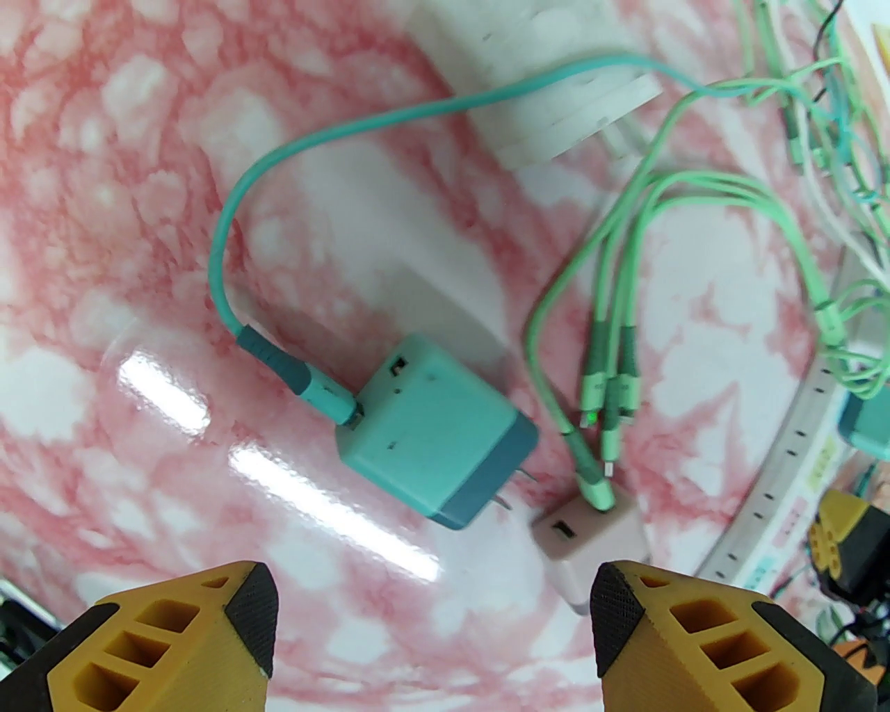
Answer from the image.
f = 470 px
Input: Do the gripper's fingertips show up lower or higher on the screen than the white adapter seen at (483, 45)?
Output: lower
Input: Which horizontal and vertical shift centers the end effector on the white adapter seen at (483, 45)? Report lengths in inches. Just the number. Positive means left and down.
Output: [-0.8, -4.2]
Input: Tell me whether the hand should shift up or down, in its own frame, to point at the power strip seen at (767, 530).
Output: down
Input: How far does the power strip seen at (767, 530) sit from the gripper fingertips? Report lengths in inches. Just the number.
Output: 9.2
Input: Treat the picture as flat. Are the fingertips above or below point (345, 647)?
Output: above
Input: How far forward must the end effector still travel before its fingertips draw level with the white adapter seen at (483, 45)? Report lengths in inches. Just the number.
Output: 2.2
